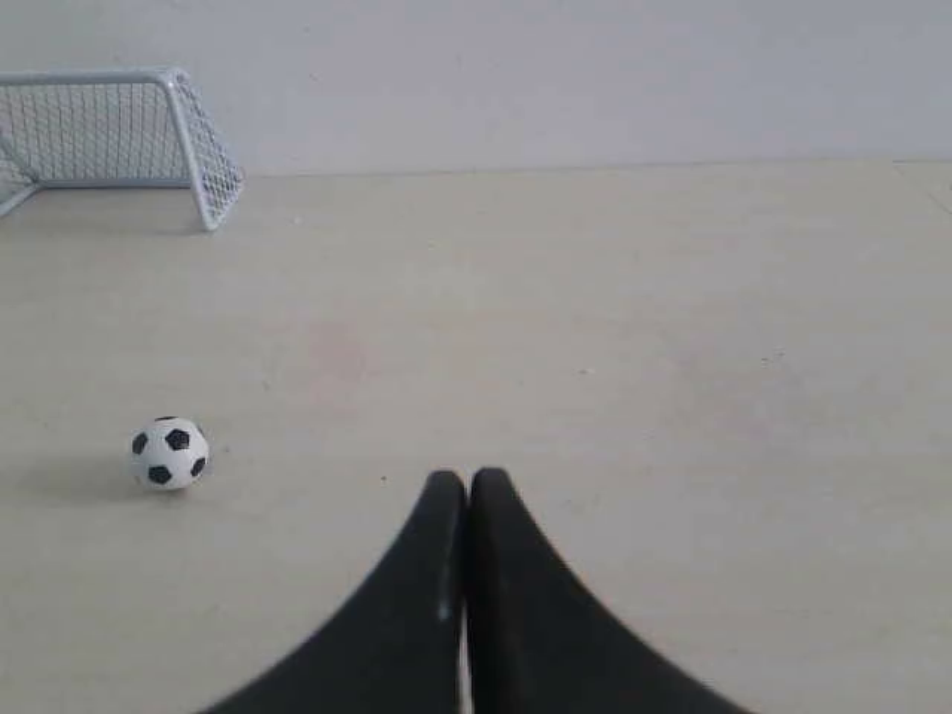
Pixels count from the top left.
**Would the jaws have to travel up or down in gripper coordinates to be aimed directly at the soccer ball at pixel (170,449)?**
It's down.

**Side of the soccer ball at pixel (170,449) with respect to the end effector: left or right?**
Left, as far as I can tell.

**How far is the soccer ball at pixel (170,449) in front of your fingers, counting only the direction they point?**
Close to 8.1 inches.

